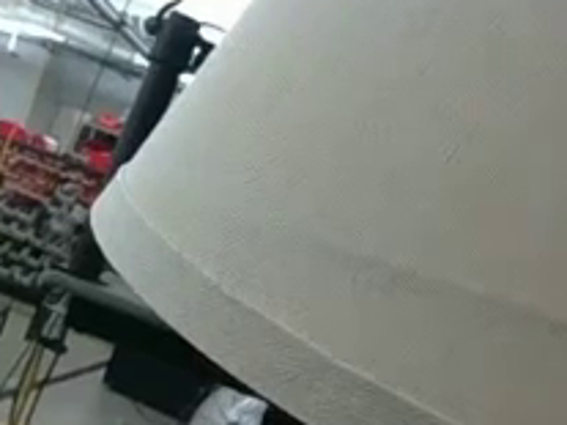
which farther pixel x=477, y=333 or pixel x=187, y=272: pixel x=187, y=272
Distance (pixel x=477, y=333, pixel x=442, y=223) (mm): 24
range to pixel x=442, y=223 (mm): 188
